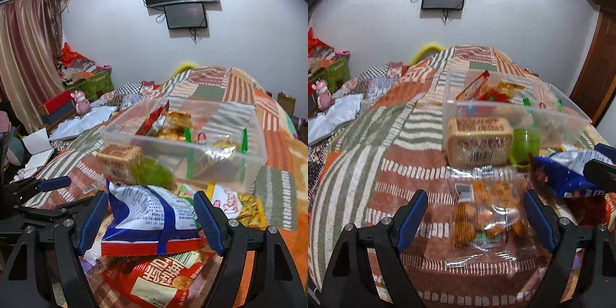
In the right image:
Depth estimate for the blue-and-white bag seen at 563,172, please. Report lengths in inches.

Around 4.1 inches.

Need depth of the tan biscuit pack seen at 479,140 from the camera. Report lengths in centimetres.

Around 15.3 centimetres.

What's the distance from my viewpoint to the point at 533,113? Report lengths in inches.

Around 6.7 inches.

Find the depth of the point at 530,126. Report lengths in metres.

Around 0.187 metres.

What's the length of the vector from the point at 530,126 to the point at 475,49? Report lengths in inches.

Around 23.5 inches.

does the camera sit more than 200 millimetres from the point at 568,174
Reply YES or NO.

NO.

